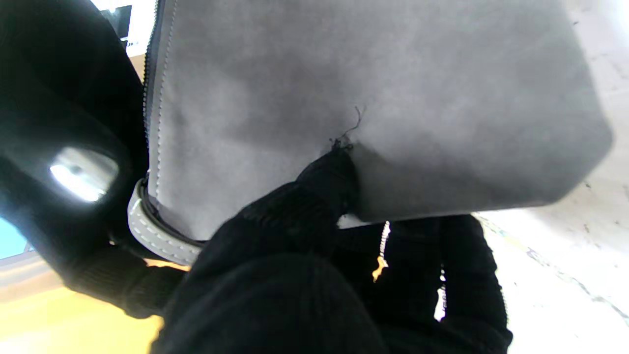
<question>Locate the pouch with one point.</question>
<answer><353, 84></answer>
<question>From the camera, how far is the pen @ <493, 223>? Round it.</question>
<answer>not in view</answer>
